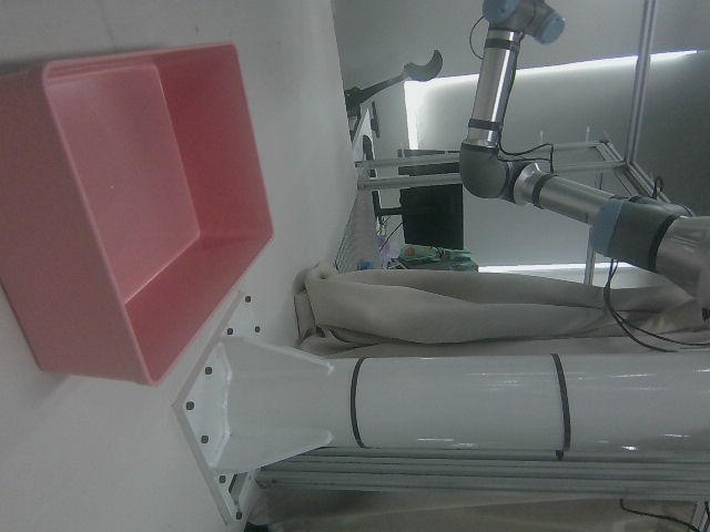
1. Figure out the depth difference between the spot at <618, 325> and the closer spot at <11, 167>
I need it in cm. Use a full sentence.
The depth of the spot at <618, 325> exceeds that of the spot at <11, 167> by 70.7 cm.
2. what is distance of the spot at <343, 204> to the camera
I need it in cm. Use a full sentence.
From the lens, the spot at <343, 204> is about 159.8 cm away.
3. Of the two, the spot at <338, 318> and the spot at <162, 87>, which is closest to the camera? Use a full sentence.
Weighing the spot at <338, 318> against the spot at <162, 87> for camera distance, the nearer is the spot at <162, 87>.
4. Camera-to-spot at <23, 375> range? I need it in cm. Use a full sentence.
The estimated depth of the spot at <23, 375> from the camera is 39.5 cm.
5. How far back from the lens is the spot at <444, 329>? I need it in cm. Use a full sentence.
The range from the camera to the spot at <444, 329> is 102.7 cm.
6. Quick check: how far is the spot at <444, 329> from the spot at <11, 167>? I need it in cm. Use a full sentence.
The direct distance between the spot at <444, 329> and the spot at <11, 167> works out to 82.7 cm.
